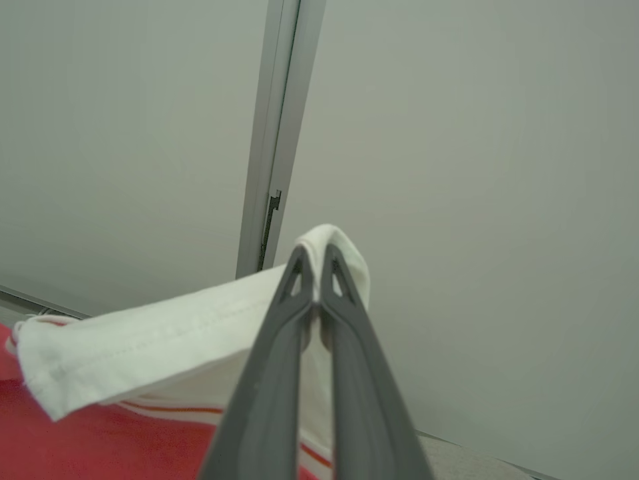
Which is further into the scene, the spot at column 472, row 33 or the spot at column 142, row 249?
the spot at column 142, row 249
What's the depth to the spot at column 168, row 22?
around 0.402 metres
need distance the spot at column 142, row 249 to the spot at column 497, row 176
around 0.572 metres
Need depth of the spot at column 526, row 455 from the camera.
around 0.631 metres
